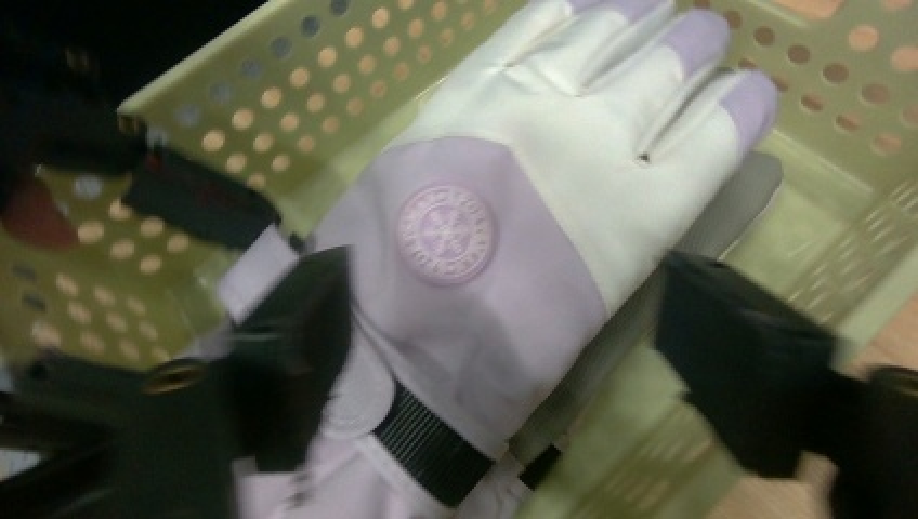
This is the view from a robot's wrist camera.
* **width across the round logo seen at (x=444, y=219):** 2.7 centimeters
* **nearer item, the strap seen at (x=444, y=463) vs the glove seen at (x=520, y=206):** The strap
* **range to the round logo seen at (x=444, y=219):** 13.7 centimeters
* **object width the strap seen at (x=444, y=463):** 1.4 centimeters
